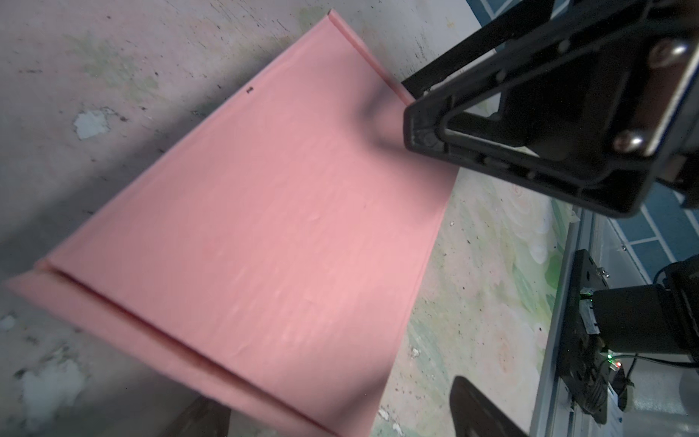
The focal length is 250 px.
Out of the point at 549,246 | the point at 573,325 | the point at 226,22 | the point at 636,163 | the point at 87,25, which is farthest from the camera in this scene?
the point at 549,246

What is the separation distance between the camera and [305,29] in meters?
0.21

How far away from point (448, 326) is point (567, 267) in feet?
0.86

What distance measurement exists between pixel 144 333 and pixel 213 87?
0.13 meters

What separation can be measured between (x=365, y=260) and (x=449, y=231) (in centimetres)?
14.1

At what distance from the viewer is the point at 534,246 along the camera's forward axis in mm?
304

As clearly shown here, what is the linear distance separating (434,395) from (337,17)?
0.21m

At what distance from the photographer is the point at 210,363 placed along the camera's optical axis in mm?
67

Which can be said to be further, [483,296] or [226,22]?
[483,296]

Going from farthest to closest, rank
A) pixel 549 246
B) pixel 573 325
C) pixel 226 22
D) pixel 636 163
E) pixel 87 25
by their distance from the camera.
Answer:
pixel 549 246 > pixel 573 325 > pixel 226 22 > pixel 87 25 > pixel 636 163

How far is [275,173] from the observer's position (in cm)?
9.6

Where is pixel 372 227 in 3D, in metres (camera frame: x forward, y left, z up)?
(0.111, -0.010, -0.004)

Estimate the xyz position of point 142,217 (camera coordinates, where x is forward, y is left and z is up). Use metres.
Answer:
(0.070, 0.059, 0.000)

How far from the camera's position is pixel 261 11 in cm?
18.6

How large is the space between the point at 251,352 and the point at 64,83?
133mm

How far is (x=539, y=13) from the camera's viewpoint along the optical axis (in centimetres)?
13.3

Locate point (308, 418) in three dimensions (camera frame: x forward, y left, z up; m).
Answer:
(0.074, 0.013, -0.058)

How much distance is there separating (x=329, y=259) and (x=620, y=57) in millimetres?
104

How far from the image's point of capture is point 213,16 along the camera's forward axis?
6.35 inches

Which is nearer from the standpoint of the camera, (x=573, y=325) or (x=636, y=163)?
(x=636, y=163)

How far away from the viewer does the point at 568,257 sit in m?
0.35

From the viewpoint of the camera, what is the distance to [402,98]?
147 mm

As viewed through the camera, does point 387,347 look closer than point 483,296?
Yes
